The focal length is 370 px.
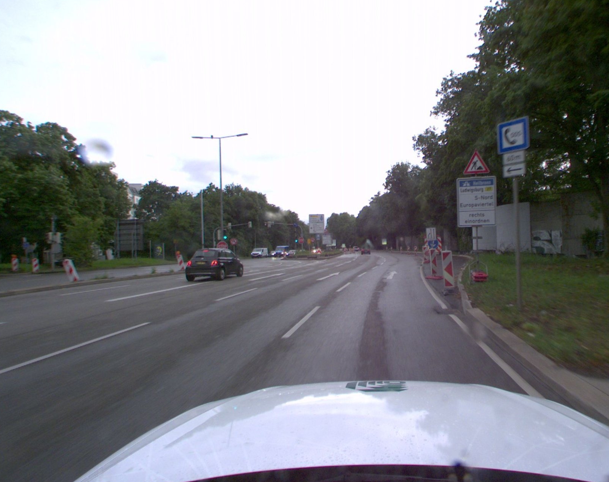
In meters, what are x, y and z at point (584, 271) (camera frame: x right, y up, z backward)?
(9.94, -1.07, -11.45)

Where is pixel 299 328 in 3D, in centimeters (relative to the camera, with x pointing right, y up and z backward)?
(-3, -155, -670)

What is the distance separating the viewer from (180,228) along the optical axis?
2613 inches

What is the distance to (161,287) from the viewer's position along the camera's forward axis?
50.3 ft

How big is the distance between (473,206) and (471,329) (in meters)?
6.67

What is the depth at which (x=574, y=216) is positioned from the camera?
20.5 metres

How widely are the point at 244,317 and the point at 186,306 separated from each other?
255 cm

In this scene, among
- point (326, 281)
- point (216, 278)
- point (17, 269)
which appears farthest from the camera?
point (17, 269)

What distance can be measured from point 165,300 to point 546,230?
26070mm

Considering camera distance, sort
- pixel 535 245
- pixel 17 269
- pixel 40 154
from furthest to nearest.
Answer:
pixel 40 154 → pixel 17 269 → pixel 535 245

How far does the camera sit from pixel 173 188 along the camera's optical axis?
86.0 meters

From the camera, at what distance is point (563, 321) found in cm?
532

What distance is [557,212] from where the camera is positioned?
2411 cm

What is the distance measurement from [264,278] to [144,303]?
723cm

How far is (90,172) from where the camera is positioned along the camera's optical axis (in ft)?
213

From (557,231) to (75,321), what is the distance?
2803cm

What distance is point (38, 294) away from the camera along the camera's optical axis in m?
14.2

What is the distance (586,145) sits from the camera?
13.0 meters

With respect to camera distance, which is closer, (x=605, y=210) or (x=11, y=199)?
(x=605, y=210)

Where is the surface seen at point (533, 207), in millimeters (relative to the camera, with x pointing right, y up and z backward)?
(17744, 2559, -25596)

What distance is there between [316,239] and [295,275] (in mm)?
26269

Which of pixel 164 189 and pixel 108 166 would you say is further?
pixel 164 189

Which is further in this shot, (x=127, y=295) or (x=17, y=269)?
(x=17, y=269)
